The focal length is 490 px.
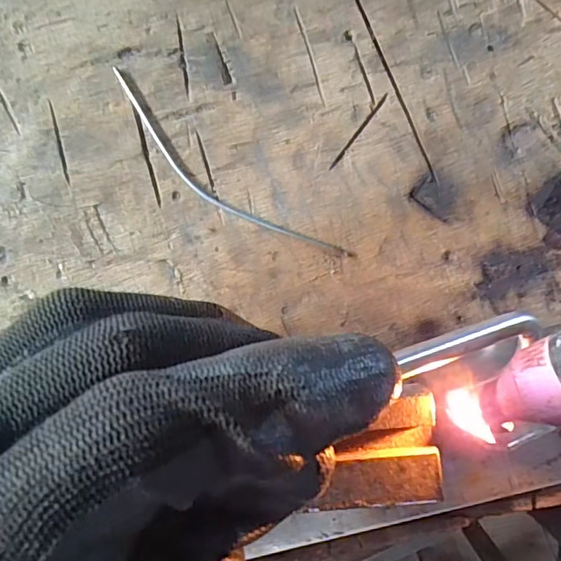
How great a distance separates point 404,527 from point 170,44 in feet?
0.563

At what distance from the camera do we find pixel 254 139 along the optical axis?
159 mm

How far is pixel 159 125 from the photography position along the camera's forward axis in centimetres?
16.1

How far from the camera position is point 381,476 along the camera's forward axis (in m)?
0.129

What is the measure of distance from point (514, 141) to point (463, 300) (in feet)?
0.173

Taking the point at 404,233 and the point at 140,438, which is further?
the point at 404,233

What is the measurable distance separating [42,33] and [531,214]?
171mm

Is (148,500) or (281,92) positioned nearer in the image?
(148,500)

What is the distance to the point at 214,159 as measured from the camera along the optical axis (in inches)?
6.29

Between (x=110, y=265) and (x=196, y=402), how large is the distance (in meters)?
0.099

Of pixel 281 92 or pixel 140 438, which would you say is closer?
pixel 140 438

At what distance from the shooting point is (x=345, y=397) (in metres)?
0.084

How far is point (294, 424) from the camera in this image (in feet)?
0.267

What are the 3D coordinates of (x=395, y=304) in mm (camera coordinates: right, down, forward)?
(36, 7, 153)

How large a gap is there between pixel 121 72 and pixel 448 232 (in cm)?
11.9

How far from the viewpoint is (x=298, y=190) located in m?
0.157

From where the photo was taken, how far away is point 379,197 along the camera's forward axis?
155 millimetres

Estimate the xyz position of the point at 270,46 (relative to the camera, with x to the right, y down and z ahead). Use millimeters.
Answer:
(-3, -76, 160)

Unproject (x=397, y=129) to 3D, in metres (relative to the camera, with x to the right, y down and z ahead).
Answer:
(0.037, -0.048, 0.156)

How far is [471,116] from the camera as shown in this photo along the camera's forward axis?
15.4 centimetres

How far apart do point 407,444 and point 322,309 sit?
46mm
